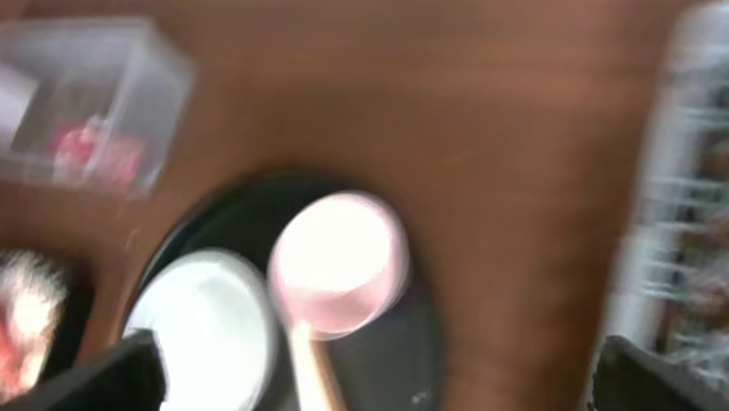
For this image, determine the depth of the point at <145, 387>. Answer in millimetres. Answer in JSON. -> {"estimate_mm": 91}
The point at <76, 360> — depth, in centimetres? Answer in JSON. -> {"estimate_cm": 58.7}
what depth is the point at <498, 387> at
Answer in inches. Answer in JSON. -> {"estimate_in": 15.8}
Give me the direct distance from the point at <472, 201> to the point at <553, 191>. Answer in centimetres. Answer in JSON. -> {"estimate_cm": 7.1}
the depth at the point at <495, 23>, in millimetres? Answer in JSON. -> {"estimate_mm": 494}
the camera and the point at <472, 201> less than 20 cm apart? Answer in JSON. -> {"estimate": false}
